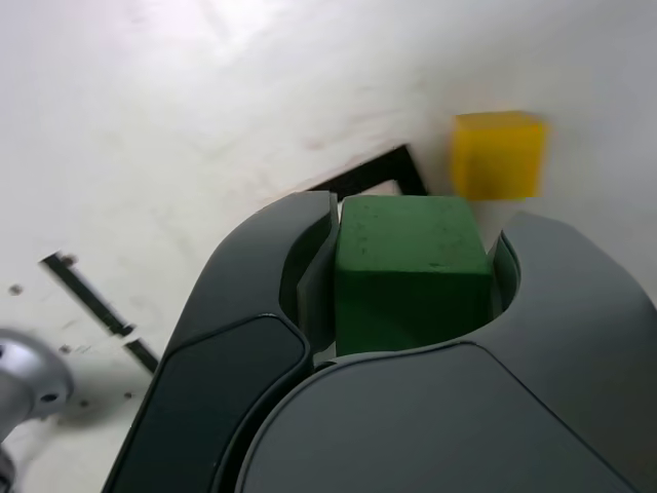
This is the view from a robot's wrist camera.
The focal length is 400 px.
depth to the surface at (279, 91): 23.4 cm
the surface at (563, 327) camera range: 6.6 cm
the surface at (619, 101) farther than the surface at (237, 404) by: 15.8 cm
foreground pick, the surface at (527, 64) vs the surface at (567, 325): The surface at (567, 325)
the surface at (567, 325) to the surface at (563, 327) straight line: 0.1 cm
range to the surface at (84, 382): 37.6 cm
